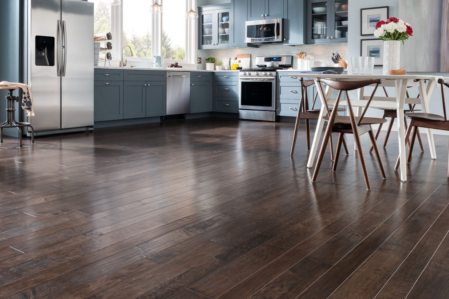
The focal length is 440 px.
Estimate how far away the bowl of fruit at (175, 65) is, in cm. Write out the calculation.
Endpoints: (167, 66), (182, 67)
True size ~ 26.3 cm
Apparent size = sqrt((182 - 167)**2 + (67 - 66)**2) = 15 px
Depth = focal length * true size / apparent size = 440 * 26.3 / 15 = 771.5 cm
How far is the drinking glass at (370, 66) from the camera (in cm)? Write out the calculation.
Endpoints: (369, 56), (368, 74)
True size ~ 14.6 cm
Apparent size = sqrt((369 - 368)**2 + (74 - 56)**2) = 18 px
Depth = focal length * true size / apparent size = 440 * 14.6 / 18 = 356.9 cm
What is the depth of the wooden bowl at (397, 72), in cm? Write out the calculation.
Endpoints: (388, 72), (406, 72)
True size ~ 13.9 cm
Apparent size = 406 - 388 = 18 px
Depth = focal length * true size / apparent size = 440 * 13.9 / 18 = 339.8 cm
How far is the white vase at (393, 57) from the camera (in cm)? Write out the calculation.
Endpoints: (390, 40), (388, 74)
True size ~ 27.8 cm
Apparent size = sqrt((390 - 388)**2 + (74 - 40)**2) = 34 px
Depth = focal length * true size / apparent size = 440 * 27.8 / 34 = 359.8 cm
